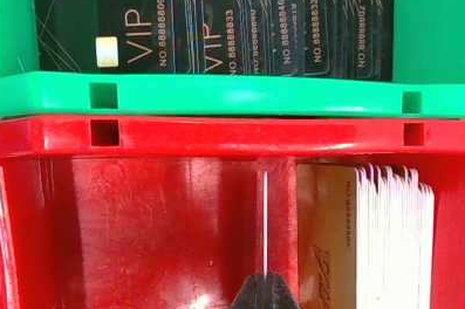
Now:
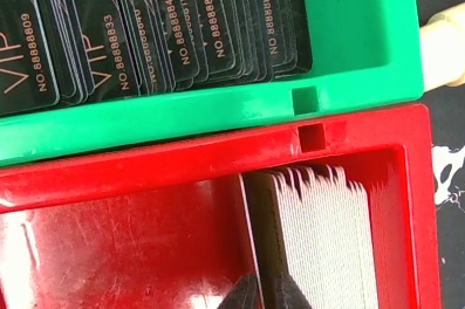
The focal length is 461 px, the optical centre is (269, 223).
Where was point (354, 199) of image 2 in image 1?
[423, 201]
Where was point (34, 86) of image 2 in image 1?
[156, 60]
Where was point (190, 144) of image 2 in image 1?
[315, 122]
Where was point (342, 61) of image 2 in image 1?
[428, 80]
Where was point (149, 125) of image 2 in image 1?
[284, 101]
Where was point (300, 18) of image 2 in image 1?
[388, 40]
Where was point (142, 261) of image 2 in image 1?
[210, 235]
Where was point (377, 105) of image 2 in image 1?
out of view
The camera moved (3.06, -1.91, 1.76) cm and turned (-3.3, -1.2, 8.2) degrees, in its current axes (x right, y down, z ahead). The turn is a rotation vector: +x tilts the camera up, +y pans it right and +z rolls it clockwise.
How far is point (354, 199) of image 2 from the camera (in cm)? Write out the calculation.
In image 1: (423, 201)
Lens distortion: small
Corrected for the turn = (423, 201) rotated by (3.3, 1.2, -8.2) degrees = (428, 151)
Parallax in x = 428 − 354 = 74 px
Pixels from centre = 428 − 269 = 159 px
Depth = (focal length × move right − pixels from centre × move ahead) / parallax = (461 × 3.06 − 159 × 1.76) / 74 = (1410.66 − 279.84) / 74 = 1130.82 / 74 = 15.3 cm
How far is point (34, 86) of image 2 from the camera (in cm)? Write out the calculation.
In image 1: (156, 60)
Lens distortion: small
Corrected for the turn = (156, 60) rotated by (3.3, 1.2, -8.2) degrees = (140, 48)
Parallax in x = 140 − 34 = 106 px
Pixels from centre = 140 − 269 = -129 px
Depth = (focal length × move right − pixels from centre × move ahead) / parallax = (461 × 3.06 − (-129) × 1.76) / 106 = (1410.66 − (-227.04)) / 106 = 1637.7 / 106 = 15.5 cm
